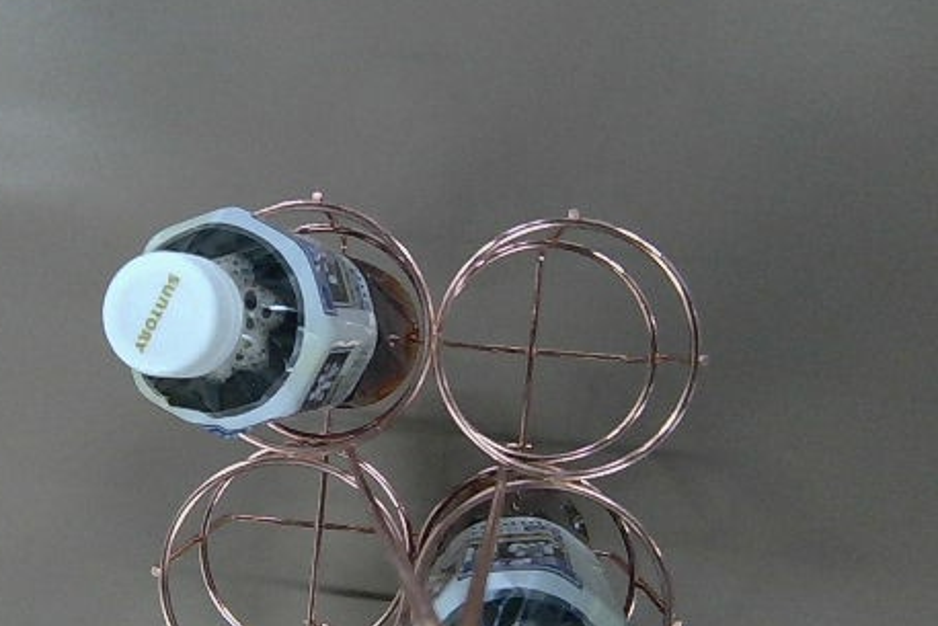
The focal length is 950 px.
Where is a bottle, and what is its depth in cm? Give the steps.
Pixel: (241, 325)
Edge pixels: (216, 430), (299, 236)
Apparent span = √((299 − 216)² + (430 − 236)²) = 211 px
Real span ≈ 6.3 cm
Depth = focal length × real span / apparent span = 950 × 6.3 / 211 = 28.4 cm
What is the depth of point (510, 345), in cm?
49.0
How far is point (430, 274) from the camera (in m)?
0.494
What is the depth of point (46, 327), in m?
0.514
